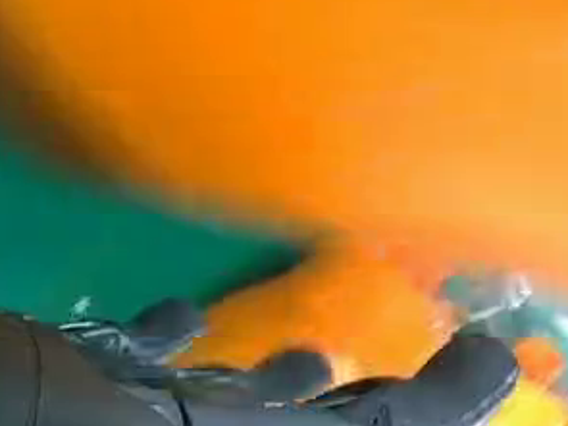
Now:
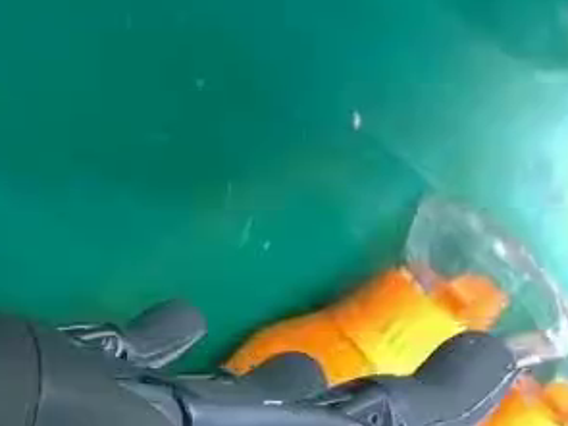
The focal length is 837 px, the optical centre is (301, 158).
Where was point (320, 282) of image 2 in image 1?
[274, 252]
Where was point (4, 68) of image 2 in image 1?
out of view
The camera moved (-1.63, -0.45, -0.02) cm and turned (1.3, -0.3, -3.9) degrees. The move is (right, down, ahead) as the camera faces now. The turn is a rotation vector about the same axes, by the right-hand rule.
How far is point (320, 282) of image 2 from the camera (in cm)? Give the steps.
Match in image 1: (274, 252)
Lens distortion: small
Without the rotation = (274, 252) rotated by (-1.3, 0.3, 3.9) degrees = (271, 269)
Disparity in x = 271 − 320 = -49 px
Pixels from centre = 271 − 301 = -30 px
Depth = (focal length × move right − pixels from centre × move ahead) / disparity = (837 × (-1.63) − (-30) × (-0.02)) / (-49) = (-1364.31 − 0.6) / (-49) = -1364.91 / (-49) = 27.9 cm
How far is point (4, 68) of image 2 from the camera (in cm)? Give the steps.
Match in image 1: out of view, so can't triangulate
Depth by eye ≈ 18.0 cm
